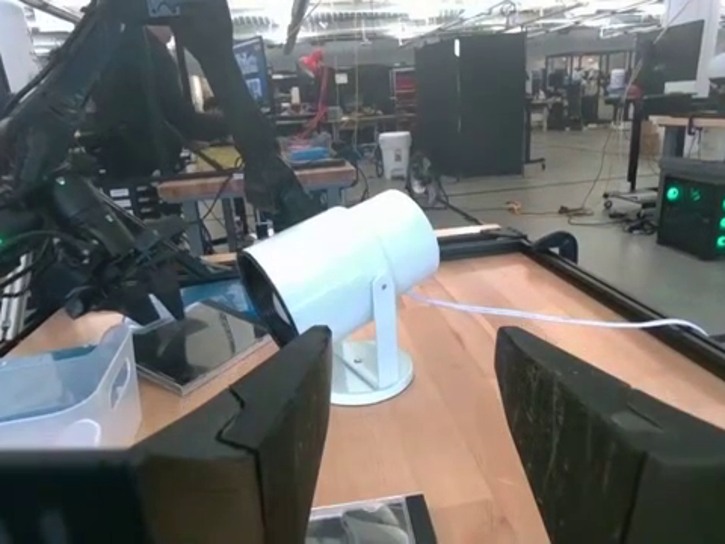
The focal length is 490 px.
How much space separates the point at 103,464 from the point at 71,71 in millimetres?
597

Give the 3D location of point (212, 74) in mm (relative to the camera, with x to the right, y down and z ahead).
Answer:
(-182, -240, 602)

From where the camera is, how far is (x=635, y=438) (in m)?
0.062

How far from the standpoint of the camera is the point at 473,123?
14.925 ft

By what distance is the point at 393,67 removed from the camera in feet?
14.329

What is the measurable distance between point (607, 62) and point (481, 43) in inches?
52.02

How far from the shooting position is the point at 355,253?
0.394 meters

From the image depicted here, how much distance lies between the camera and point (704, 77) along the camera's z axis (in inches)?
135.18

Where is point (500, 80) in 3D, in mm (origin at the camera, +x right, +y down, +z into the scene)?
(1273, -1757, 4478)

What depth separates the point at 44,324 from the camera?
2.237 ft

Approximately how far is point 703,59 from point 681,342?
13.167ft

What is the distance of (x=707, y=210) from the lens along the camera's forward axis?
122.29 inches

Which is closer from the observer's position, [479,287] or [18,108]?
[18,108]

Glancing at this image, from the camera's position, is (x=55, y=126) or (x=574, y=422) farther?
(x=55, y=126)

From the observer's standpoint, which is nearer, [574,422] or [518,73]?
[574,422]

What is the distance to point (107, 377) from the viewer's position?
13.68 inches

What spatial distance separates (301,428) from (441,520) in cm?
26.3

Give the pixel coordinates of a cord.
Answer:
[542,316]
